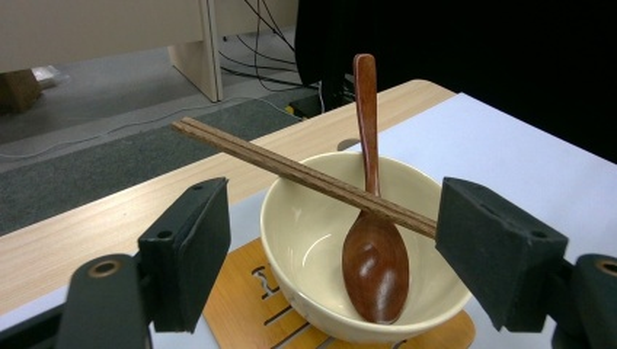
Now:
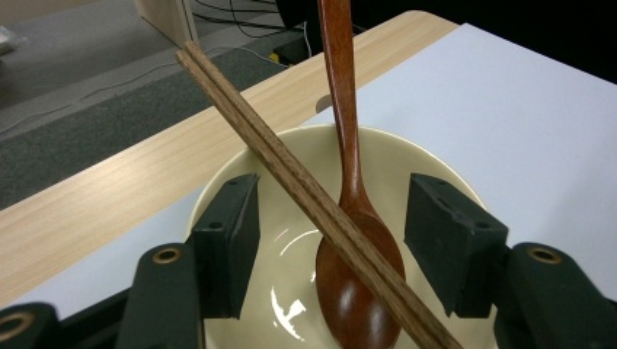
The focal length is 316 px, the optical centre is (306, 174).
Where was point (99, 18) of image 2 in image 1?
[135, 63]
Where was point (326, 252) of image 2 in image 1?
[352, 240]
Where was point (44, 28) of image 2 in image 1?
[85, 69]
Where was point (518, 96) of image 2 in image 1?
[503, 152]
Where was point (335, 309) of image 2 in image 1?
[357, 279]
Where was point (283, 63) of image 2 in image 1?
[297, 115]
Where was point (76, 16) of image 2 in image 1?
[115, 61]
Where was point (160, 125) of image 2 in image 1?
[179, 162]
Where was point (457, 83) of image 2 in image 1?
[453, 138]
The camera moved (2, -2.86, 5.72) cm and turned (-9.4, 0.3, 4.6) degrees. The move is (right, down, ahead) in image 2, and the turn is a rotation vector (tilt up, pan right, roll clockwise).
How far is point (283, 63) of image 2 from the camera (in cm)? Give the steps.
In image 1: (297, 115)
Lens distortion: small
Corrected for the turn = (297, 115) rotated by (9.4, -0.3, -4.6) degrees = (288, 60)
Parallax in x = 288 - 283 = 5 px, too small to triangulate
Depth by eye ~ 147.4 cm
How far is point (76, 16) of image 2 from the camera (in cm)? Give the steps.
In image 1: (115, 61)
Lens distortion: small
Corrected for the turn = (115, 61) rotated by (9.4, -0.3, -4.6) degrees = (87, 15)
Parallax in x = 87 - 76 = 11 px
Pixels from centre = 87 - 306 = -219 px
Depth = (focal length * move right - pixels from centre * move ahead) / parallax = (316 * 2 - (-219) * 5.72) / 11 = (632 - (-1252.68)) / 11 = 1884.68 / 11 = 171.3 cm
